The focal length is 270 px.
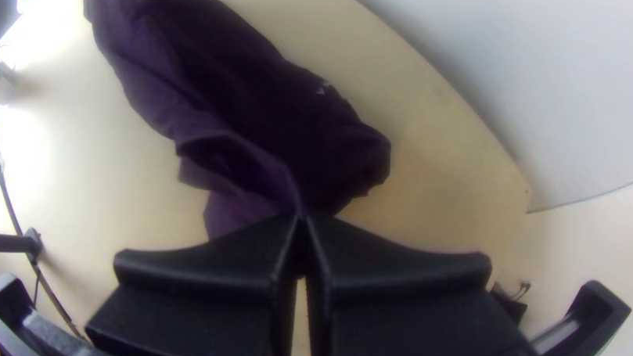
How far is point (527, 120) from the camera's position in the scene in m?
0.526

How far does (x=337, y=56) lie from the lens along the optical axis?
15.84 inches

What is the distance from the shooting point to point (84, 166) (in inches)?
11.23

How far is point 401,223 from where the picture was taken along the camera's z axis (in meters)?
0.372

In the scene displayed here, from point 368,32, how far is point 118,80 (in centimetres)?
43.8

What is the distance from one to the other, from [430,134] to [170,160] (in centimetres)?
39.4

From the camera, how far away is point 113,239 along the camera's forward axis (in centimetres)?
28.2

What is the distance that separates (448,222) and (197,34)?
49.3cm

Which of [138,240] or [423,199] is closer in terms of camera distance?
[138,240]

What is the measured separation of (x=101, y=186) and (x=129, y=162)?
5.9 cm

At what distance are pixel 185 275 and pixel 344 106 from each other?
34.0 cm

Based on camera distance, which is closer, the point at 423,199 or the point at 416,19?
the point at 423,199

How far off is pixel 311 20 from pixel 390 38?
151mm

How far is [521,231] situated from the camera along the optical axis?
1.391 feet

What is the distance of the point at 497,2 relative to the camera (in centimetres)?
37.0

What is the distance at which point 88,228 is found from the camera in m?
0.273

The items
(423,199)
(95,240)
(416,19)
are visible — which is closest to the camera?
(95,240)

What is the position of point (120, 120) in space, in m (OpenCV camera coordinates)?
(-0.286, -0.074, 0.309)

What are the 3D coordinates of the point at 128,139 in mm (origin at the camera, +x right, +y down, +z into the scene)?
(-264, -46, 309)

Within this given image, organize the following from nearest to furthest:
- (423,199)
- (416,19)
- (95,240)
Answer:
(95,240) → (423,199) → (416,19)

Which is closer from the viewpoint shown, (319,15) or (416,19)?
(319,15)

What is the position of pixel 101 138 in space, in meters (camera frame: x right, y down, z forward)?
(-0.314, -0.046, 0.298)

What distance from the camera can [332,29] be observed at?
16.22 inches
